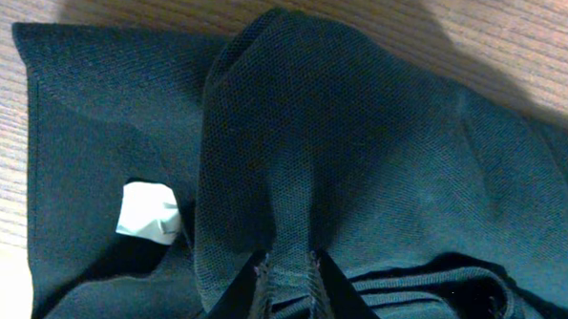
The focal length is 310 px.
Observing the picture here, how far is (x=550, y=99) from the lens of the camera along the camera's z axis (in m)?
0.13

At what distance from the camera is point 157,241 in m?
0.15

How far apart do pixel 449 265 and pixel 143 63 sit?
0.14 m

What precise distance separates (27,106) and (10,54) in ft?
0.07

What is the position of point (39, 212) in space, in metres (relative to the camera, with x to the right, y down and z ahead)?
(-0.110, 0.024, 0.141)

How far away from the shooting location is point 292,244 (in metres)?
0.10

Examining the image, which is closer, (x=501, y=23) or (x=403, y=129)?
(x=403, y=129)

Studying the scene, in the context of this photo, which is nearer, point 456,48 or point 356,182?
point 356,182

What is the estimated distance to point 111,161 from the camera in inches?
5.27

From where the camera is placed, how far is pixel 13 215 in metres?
0.15

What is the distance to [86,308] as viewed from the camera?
155 millimetres

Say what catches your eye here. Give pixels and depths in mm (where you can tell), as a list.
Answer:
- white tag (147, 213): 145 mm
- mesh cloth (366, 147)

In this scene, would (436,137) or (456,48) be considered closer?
(436,137)

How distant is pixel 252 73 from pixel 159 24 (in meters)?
0.06

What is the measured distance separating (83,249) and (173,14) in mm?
116

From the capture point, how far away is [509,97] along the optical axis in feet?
0.42

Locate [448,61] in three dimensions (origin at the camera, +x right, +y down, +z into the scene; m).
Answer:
(0.066, -0.039, 0.122)

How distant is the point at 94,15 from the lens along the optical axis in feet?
0.37
